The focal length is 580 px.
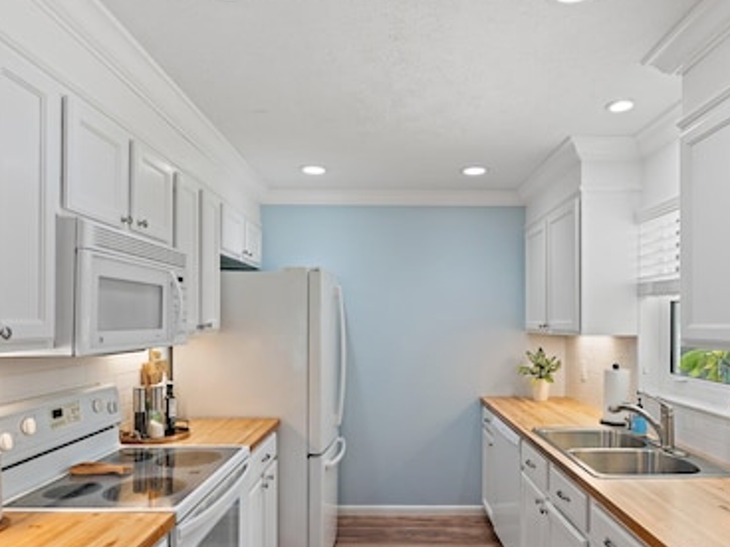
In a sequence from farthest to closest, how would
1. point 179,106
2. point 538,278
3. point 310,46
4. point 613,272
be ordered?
point 538,278, point 613,272, point 179,106, point 310,46

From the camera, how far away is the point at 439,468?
4.36m

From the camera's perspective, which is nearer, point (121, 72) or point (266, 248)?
point (121, 72)

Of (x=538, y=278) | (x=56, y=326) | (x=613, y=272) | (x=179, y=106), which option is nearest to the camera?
(x=56, y=326)

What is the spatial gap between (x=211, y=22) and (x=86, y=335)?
1.11 meters

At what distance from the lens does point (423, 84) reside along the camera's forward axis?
2.53m

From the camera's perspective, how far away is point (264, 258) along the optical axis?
461cm

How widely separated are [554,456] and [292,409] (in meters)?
1.59

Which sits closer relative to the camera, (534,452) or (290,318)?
(534,452)

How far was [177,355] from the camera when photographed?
11.3 feet

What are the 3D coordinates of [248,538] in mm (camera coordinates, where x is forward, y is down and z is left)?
(2647, 1238, 536)

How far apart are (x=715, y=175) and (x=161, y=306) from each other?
204 cm

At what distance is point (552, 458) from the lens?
2422 mm

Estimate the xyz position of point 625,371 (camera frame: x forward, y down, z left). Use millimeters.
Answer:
(3151, 558, -1475)

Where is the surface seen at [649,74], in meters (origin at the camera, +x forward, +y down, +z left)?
(2.36, -0.80, -1.15)

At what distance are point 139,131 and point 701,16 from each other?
6.70 feet

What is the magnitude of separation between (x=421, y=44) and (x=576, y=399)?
115 inches

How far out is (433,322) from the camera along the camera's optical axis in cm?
449

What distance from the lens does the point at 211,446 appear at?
8.52 feet

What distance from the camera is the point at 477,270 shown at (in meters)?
4.52

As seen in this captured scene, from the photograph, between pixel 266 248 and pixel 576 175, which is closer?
pixel 576 175

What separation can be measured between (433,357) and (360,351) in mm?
572

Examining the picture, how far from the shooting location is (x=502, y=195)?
452 centimetres
